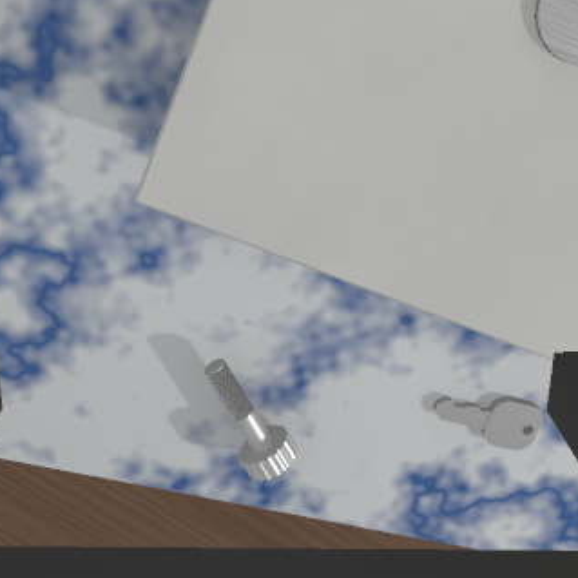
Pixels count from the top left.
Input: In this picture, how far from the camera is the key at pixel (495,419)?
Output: around 28.0 cm
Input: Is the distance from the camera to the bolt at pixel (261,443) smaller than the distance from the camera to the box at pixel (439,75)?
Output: no
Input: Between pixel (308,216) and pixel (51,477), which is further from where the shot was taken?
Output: pixel (51,477)
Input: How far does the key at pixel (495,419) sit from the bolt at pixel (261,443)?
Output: around 8.3 cm
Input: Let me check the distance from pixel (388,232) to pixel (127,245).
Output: around 9.7 cm
